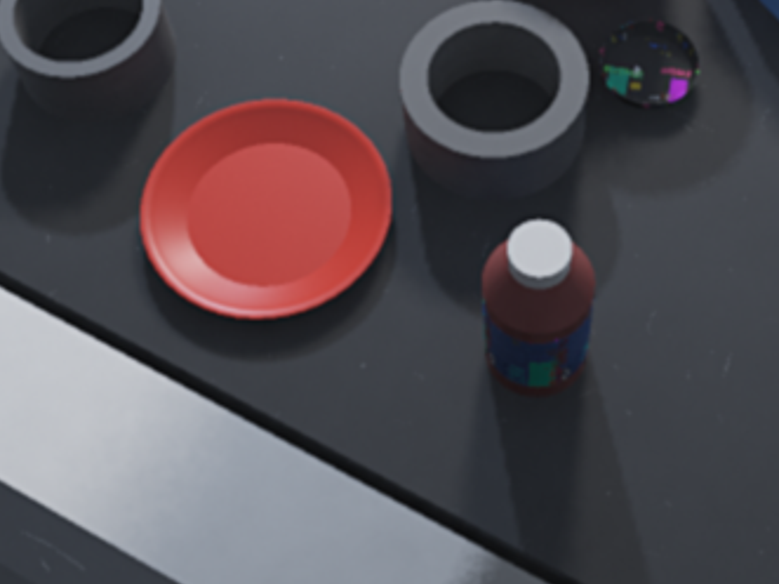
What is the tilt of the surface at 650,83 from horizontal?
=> 0°
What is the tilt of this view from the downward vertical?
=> 27°
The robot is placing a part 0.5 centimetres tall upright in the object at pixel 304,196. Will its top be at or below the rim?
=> Yes
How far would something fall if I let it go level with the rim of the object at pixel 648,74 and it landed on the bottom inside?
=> 1.1 centimetres
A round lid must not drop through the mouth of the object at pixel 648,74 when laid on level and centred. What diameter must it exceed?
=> 5.8 centimetres
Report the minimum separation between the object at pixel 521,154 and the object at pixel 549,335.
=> 6.8 centimetres
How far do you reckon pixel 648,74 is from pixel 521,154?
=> 12.2 centimetres
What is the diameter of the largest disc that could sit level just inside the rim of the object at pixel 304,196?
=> 13.6 centimetres
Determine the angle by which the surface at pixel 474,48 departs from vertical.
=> 0°
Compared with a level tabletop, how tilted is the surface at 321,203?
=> 0°
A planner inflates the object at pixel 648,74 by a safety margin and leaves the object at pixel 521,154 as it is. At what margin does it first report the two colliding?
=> 1.5 centimetres
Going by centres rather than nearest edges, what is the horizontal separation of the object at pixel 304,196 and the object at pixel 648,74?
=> 24.2 centimetres
